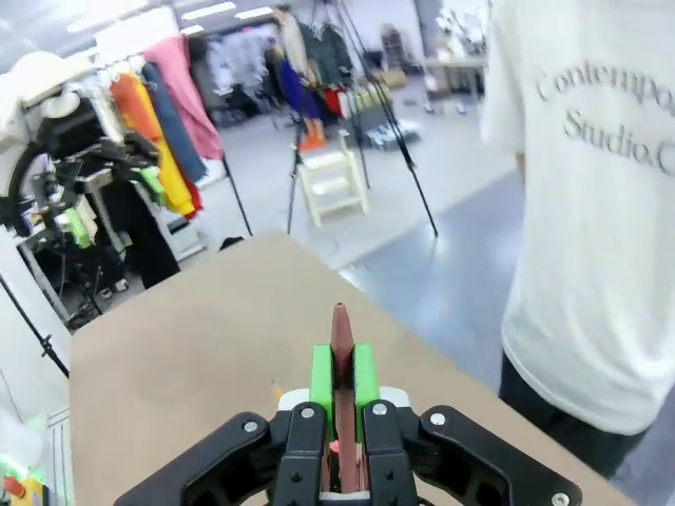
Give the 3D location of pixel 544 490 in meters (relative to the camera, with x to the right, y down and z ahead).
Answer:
(0.050, 0.055, 0.071)

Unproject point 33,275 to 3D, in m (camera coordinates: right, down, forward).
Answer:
(-2.342, 0.096, 2.285)

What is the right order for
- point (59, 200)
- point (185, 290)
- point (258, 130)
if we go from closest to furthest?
point (59, 200) < point (185, 290) < point (258, 130)

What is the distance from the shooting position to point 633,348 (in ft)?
1.25

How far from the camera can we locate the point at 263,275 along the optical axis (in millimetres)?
799

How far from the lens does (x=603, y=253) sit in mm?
377

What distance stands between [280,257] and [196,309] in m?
0.21

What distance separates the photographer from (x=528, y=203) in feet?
1.57

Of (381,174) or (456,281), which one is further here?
(381,174)

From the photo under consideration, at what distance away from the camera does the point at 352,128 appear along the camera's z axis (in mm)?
3652

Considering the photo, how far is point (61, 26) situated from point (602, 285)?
5.56 meters

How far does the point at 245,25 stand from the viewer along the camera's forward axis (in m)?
5.06

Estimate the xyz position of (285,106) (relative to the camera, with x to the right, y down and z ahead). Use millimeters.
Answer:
(-855, -2539, 5850)

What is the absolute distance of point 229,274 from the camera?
828 millimetres

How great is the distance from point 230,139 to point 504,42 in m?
5.87

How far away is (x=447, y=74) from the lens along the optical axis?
16.056 ft

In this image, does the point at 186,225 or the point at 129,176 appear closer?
the point at 129,176

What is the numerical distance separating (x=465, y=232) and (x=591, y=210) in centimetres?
212.9

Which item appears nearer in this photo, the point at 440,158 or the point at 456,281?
the point at 456,281

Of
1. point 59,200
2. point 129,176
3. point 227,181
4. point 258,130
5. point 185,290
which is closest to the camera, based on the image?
point 59,200

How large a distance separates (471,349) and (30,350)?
2.15 meters

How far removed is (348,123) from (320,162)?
1266mm

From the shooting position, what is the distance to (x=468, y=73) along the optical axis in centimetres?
469.6
